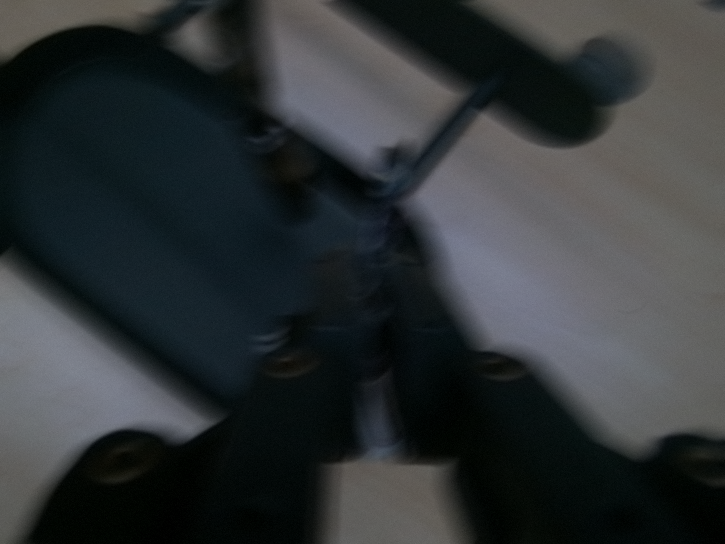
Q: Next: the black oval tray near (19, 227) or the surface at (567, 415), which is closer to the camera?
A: surface at (567, 415)
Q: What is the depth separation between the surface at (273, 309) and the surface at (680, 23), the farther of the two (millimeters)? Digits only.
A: 62
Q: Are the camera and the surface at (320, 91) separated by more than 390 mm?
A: No.
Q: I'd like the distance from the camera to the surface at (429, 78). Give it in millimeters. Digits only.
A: 323
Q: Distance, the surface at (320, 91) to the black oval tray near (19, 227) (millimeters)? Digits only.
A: 203
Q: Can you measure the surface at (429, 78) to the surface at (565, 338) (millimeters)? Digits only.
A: 184
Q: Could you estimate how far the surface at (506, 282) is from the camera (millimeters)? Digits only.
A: 303
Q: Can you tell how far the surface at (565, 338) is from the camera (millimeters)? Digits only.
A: 301
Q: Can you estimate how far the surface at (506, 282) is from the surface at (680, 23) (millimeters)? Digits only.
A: 220
